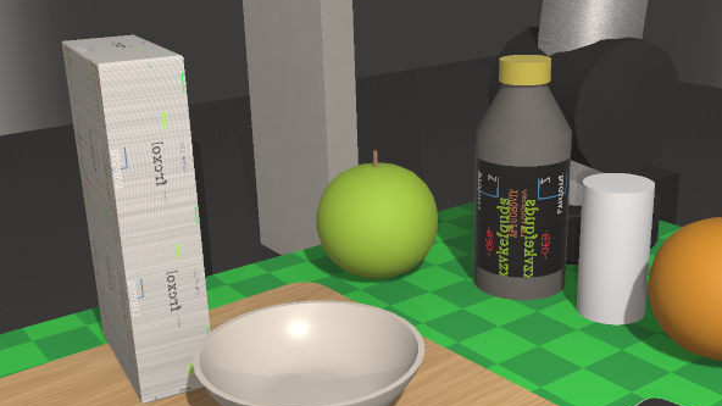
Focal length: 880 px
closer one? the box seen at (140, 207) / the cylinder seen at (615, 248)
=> the box
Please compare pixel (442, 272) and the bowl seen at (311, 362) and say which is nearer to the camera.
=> the bowl seen at (311, 362)
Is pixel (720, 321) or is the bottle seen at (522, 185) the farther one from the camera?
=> the bottle seen at (522, 185)
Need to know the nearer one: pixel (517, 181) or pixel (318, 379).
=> pixel (318, 379)
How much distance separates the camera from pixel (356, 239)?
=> 21.2 inches
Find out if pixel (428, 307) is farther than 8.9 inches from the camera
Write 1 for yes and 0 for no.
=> 1
